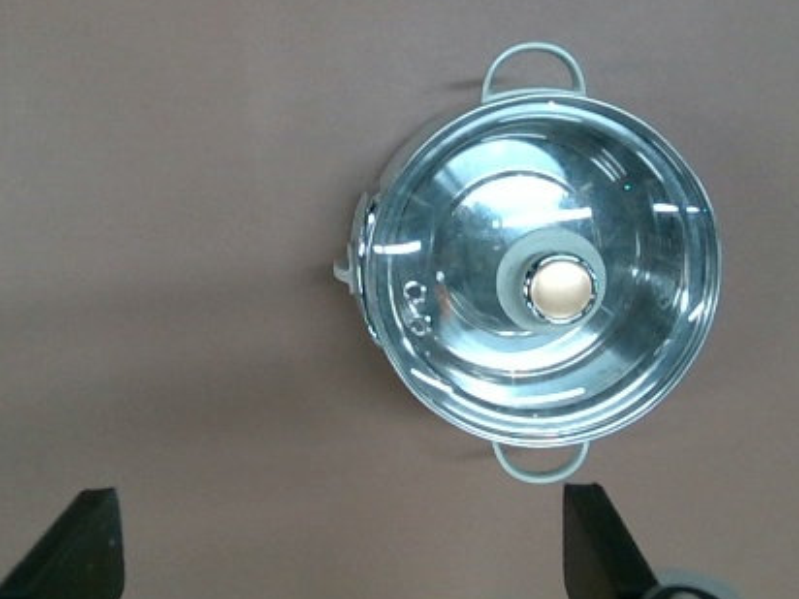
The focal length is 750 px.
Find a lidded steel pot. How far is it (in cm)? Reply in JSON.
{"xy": [543, 270], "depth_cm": 45.7}
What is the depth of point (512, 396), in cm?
55.3
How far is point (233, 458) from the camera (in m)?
0.651
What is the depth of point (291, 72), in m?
0.622
